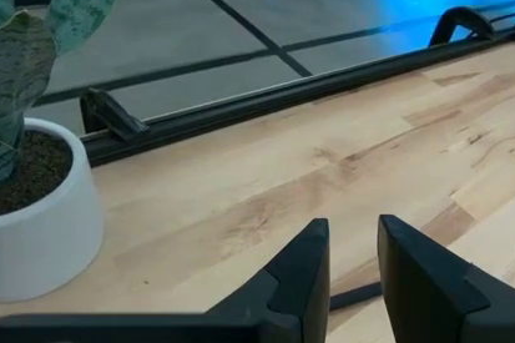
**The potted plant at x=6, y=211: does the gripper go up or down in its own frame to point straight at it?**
down

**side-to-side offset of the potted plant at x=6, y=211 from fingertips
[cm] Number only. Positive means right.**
-17.9

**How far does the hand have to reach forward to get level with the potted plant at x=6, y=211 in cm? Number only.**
9.9

